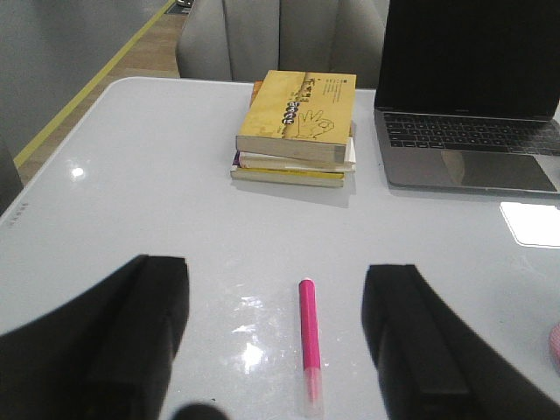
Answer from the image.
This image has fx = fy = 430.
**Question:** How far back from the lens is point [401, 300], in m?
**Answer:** 0.09 m

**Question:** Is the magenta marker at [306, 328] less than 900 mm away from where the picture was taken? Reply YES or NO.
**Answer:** YES

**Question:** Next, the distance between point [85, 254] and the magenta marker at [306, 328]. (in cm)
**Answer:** 26 cm

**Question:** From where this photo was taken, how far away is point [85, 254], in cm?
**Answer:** 48 cm

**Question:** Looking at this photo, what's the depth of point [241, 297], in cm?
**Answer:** 44 cm

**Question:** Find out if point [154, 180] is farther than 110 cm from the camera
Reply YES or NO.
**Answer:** NO

